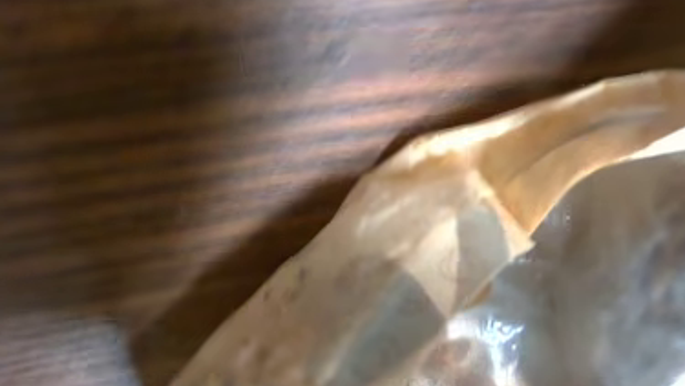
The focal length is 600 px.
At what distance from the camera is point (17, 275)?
9.0cm

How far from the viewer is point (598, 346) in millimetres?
110

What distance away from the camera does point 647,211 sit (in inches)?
3.95

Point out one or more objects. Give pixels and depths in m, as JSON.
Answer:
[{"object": "bag", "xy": [369, 332], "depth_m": 0.086}]

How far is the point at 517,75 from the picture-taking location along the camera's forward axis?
0.100 metres

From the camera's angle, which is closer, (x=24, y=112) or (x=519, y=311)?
(x=24, y=112)

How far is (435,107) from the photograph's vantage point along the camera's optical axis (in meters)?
0.098

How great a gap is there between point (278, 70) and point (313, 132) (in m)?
0.011

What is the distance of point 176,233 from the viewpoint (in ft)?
0.308

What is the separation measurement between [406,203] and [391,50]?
0.077 feet

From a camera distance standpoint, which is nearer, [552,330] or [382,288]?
[382,288]

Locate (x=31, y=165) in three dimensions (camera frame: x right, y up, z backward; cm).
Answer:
(-4.4, 0.4, -8.5)

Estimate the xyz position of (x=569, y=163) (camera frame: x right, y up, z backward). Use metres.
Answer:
(0.035, 0.004, -0.091)

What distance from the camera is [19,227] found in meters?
0.087

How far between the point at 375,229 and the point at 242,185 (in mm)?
22

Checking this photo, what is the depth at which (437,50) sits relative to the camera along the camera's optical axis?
0.310 ft

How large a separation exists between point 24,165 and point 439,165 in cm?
6.1
